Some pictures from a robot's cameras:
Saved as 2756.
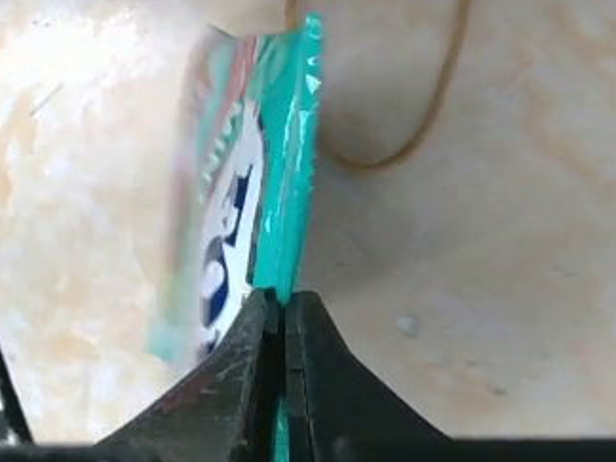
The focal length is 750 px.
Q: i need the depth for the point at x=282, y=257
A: 13.4 cm
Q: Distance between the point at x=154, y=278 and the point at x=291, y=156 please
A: 19.3 cm
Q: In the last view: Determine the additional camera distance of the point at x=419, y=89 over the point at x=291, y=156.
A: 16.6 cm
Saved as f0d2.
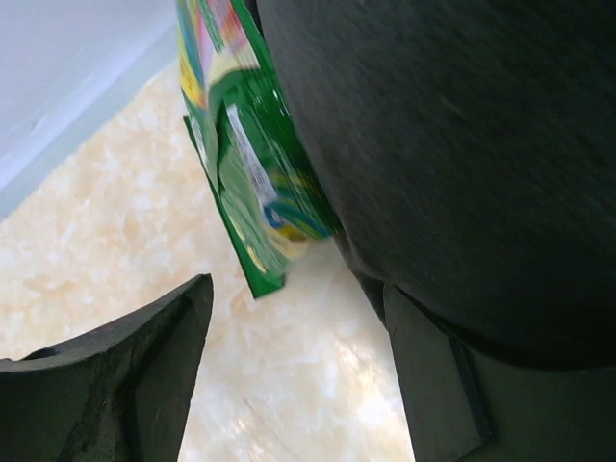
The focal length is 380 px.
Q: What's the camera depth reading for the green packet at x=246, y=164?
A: 13.5 cm
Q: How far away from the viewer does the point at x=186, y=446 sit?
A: 27.1 cm
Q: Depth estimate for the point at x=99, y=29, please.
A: 26.1 cm
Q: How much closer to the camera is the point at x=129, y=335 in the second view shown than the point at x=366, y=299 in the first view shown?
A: 21.6 cm
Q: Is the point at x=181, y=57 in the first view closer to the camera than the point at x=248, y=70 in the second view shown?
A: No
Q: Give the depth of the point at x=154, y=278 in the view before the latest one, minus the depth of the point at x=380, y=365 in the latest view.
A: 7.2 cm
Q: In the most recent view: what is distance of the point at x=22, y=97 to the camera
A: 27.0 cm
